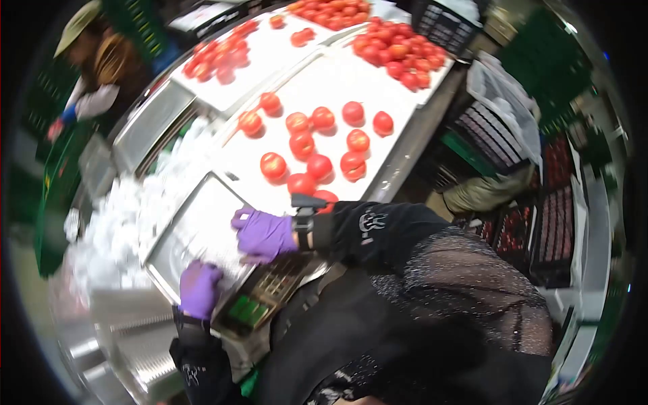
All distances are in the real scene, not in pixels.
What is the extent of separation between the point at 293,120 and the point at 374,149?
0.25m

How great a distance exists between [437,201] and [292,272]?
4.489 feet

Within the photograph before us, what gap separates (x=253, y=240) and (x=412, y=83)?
29.47 inches

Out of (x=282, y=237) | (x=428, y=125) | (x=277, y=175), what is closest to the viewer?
(x=282, y=237)

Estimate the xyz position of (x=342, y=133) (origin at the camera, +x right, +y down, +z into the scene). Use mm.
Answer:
(56, -209, 598)

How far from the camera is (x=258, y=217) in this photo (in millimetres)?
347

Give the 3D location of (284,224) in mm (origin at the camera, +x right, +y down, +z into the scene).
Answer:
(-67, 36, 353)

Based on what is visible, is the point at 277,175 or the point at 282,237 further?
the point at 277,175

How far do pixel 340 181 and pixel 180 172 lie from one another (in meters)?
0.46

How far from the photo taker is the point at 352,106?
558 mm

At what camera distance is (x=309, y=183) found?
0.51 meters

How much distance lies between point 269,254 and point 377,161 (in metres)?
0.39

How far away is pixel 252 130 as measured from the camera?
0.53m

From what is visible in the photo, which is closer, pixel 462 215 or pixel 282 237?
pixel 282 237

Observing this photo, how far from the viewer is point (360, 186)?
1.755 ft

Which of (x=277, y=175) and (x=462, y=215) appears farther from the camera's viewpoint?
(x=462, y=215)

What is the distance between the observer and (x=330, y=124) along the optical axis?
1.779 feet

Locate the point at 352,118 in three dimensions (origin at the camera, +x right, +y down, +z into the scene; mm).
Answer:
(83, -249, 568)

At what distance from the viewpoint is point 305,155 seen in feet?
1.70

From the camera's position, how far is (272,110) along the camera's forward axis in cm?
55.0

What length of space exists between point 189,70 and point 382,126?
71.7 centimetres

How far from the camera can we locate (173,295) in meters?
0.37

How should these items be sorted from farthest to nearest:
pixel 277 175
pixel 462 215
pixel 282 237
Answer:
pixel 462 215 > pixel 277 175 > pixel 282 237
